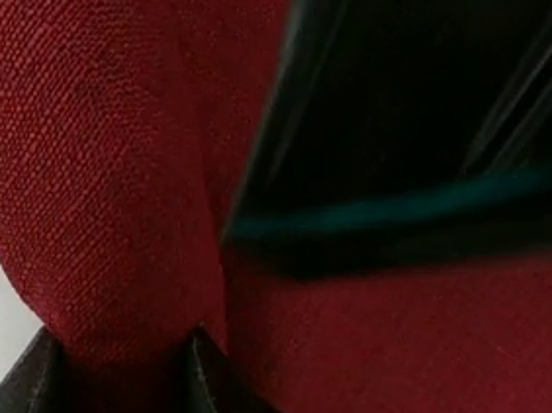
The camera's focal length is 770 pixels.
### How much distance lies between the point at (67, 386) and the point at (523, 161), point to point? (in inches) Just the number.
3.2

### Tell me how far into the scene the point at (192, 355) sits, measured from the camera. (in inches) Just the number.
4.8

### What depth would a depth sensor at the camera report for the point at (210, 151)? (in inches) Just the number.
5.8

### Compared with the point at (96, 20), is the point at (523, 161) closer to the camera?
yes

### If I'm looking through this camera, how far away is the point at (509, 396)? (in inches) Just the number.
7.8

### Please estimate how far the point at (47, 161) lies from the point at (210, 151). (in inches) Just the number.
1.4

